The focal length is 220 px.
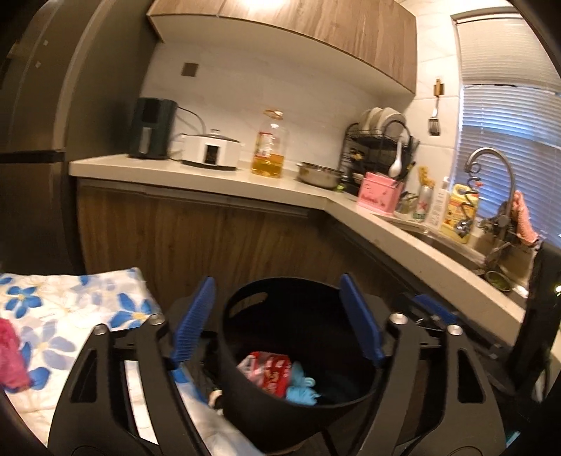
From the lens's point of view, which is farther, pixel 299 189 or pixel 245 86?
pixel 245 86

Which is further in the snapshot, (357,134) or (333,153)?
(333,153)

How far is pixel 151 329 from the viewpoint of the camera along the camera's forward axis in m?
0.066

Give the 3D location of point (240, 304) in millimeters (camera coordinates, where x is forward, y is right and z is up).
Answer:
(308, -58, -124)

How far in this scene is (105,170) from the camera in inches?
20.71

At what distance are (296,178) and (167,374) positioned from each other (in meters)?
1.289

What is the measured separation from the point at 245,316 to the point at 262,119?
1.105 meters

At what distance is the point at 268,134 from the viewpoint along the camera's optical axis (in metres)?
0.959

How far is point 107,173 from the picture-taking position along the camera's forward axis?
20.88 inches

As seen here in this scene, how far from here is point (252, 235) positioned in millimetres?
749

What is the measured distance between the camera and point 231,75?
3.256ft

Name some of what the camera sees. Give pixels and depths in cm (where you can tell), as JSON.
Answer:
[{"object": "black bin", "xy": [245, 350], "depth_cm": 33.0}, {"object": "flowered cloth", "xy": [70, 315]}]

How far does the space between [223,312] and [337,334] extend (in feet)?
0.690

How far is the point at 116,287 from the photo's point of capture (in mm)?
289

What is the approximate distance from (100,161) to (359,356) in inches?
37.47

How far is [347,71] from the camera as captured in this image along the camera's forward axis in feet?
3.186

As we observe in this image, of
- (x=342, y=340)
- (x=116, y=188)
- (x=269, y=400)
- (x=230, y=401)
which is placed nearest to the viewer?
(x=269, y=400)

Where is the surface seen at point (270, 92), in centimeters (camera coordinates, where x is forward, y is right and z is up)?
(108.2, -4.3, 76.4)
